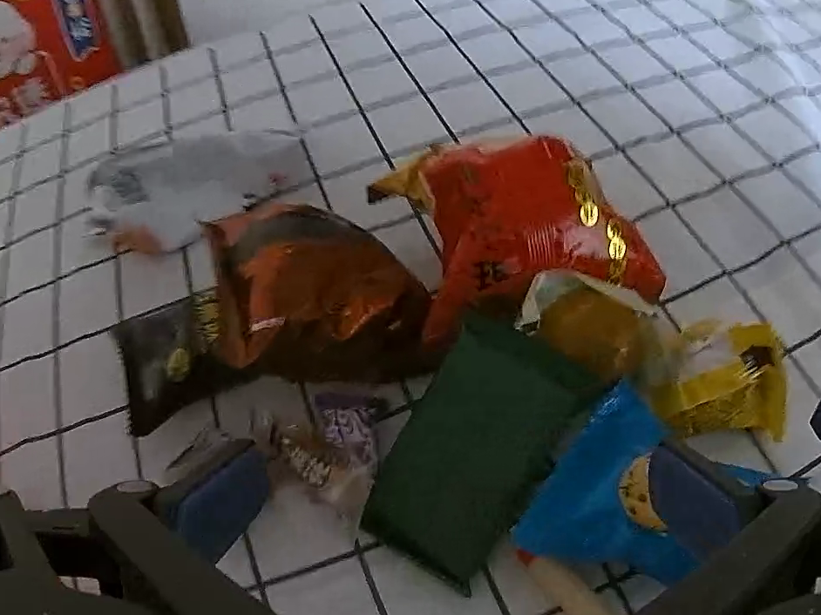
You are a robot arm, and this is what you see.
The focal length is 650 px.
### If someone denied that the dark green snack packet @ (472,451) is nearer the camera than the black grid @ (811,176), would they be wrong or right?
wrong

### Suppose the picture is reflected across a vertical line. Would the black grid @ (811,176) then sit to the left or right of the dark green snack packet @ (472,451)?
left

### If y counts upward from the bottom of the image, does min(y of the black grid @ (811,176), y of the dark green snack packet @ (472,451)) equal the y of the black grid @ (811,176)?
no

### To shift a digital zoom from framing the black grid @ (811,176) to framing the dark green snack packet @ (472,451), which horizontal direction must the view pan in the image, left or right?
left

### Should the photographer's focus distance for the dark green snack packet @ (472,451) be set nearer or farther compared with that for the black grid @ (811,176)?
nearer

